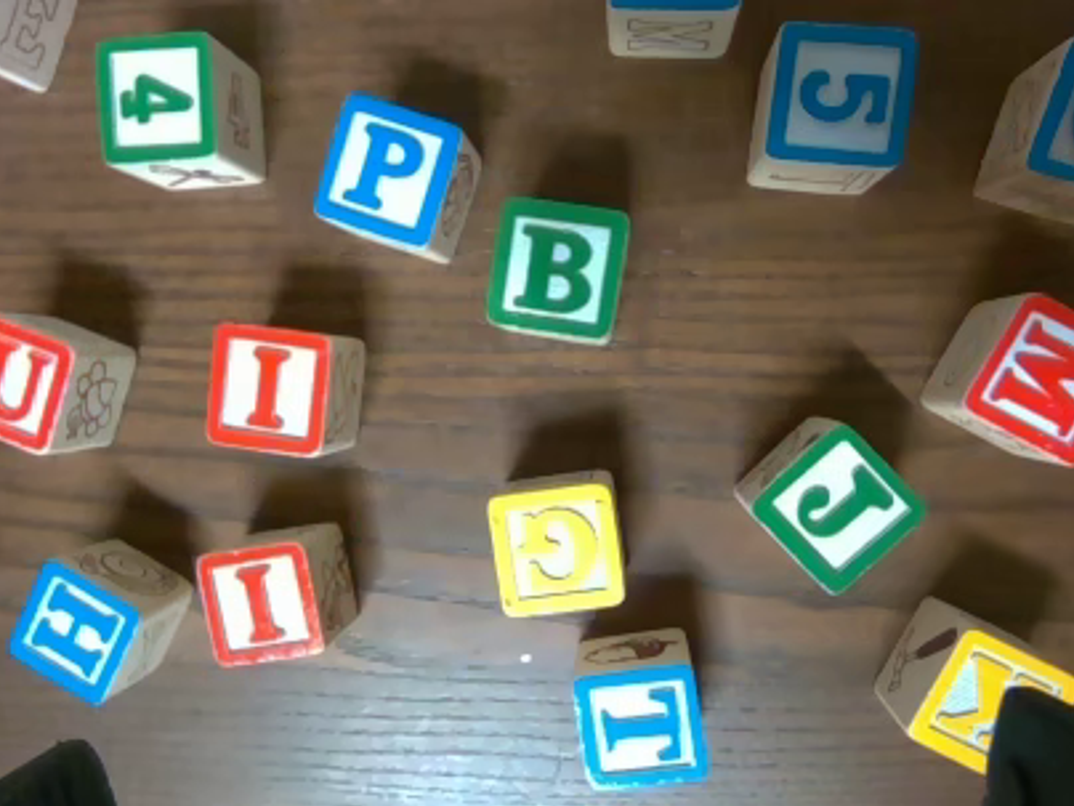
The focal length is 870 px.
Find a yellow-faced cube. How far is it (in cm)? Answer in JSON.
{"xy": [551, 514], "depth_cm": 20.9}
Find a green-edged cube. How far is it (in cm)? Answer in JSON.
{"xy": [559, 269], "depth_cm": 20.2}
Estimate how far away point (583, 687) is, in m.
0.21
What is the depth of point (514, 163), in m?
0.23
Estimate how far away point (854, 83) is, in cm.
18.9
